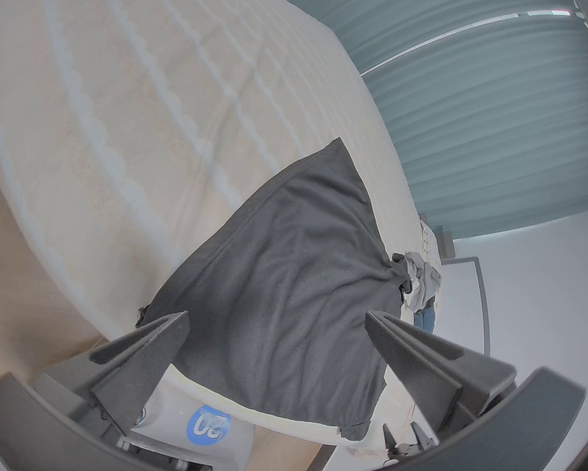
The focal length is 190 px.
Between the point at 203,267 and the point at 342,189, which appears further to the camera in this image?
the point at 342,189

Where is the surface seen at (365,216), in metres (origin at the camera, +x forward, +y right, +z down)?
(0.400, 0.154, -0.039)

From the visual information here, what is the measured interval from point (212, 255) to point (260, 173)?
10.5cm

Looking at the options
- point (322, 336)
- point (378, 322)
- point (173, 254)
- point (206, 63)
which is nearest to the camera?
point (378, 322)

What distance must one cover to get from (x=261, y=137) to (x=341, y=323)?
288 millimetres

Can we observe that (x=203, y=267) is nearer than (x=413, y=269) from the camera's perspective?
Yes

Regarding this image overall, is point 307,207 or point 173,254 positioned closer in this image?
point 173,254

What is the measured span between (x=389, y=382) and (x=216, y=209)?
0.705 meters

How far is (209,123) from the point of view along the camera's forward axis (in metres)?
0.159

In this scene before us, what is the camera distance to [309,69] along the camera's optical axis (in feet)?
1.160

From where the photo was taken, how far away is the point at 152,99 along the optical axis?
11.5cm

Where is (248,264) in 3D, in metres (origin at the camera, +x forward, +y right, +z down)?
(0.169, -0.041, 0.026)

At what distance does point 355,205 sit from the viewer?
1.205 feet

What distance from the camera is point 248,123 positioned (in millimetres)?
197

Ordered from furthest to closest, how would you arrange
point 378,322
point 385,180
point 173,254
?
1. point 385,180
2. point 173,254
3. point 378,322

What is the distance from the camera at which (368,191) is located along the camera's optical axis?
467 millimetres

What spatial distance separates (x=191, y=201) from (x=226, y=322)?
0.340ft

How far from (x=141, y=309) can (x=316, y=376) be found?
229 mm

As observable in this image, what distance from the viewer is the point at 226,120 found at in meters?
0.173

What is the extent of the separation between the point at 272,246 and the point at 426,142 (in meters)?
1.673

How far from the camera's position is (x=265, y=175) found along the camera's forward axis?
20.8 centimetres

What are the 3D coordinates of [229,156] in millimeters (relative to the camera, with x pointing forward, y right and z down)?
(174, -63, -78)

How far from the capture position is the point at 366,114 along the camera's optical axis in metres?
0.672
